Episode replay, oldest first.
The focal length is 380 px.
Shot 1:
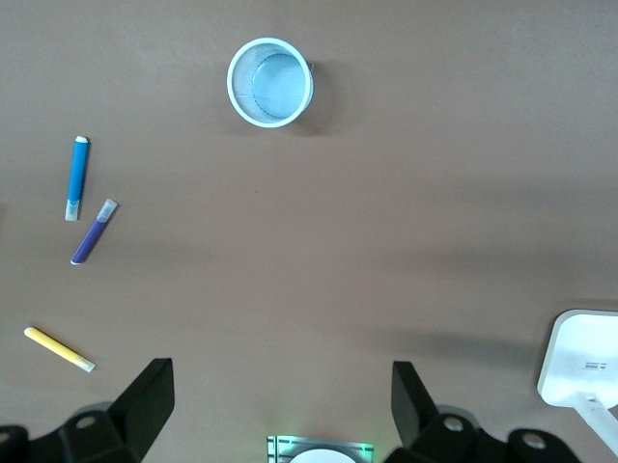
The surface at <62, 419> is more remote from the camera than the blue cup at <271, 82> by 10 inches.
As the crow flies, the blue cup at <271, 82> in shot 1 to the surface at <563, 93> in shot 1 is 14 inches.
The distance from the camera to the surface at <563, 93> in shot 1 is 18 inches.
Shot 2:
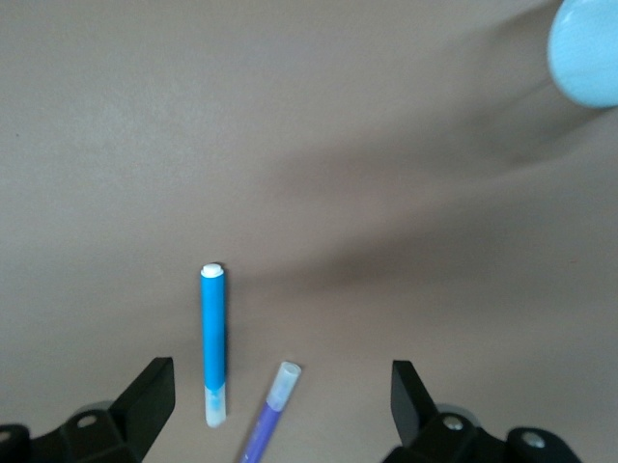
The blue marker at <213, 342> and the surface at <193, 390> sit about 2 inches from each other.
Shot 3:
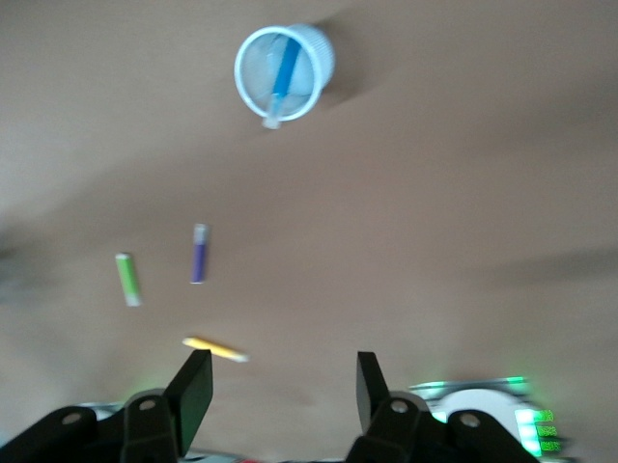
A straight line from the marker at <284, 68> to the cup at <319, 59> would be 2 inches long.
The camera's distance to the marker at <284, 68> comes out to 16 inches.
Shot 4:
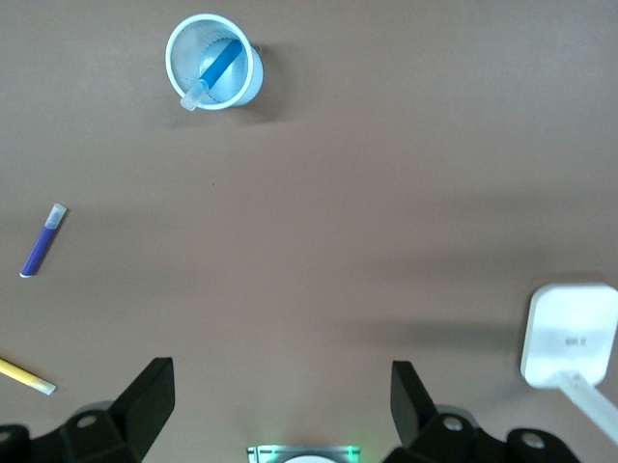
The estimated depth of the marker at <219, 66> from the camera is 16 inches.
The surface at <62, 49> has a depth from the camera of 18 inches.
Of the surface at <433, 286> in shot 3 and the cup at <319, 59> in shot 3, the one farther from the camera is the surface at <433, 286> in shot 3.
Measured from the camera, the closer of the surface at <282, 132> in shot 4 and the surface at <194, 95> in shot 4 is the surface at <194, 95> in shot 4.
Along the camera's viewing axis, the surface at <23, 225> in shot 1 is 23 inches out.
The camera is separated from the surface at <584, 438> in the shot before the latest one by 27 inches.
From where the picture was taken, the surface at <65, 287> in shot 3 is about 32 inches away.
